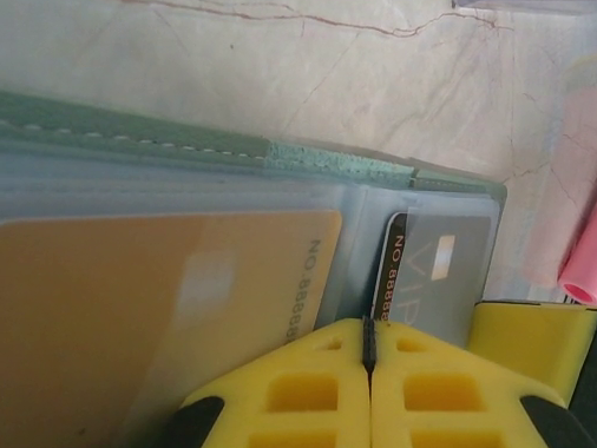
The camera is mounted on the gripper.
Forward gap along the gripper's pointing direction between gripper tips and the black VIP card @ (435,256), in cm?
approximately 2.4 cm
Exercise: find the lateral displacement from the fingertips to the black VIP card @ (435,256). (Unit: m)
right by 0.016 m
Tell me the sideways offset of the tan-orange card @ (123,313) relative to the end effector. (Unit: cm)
left by 3.2 cm
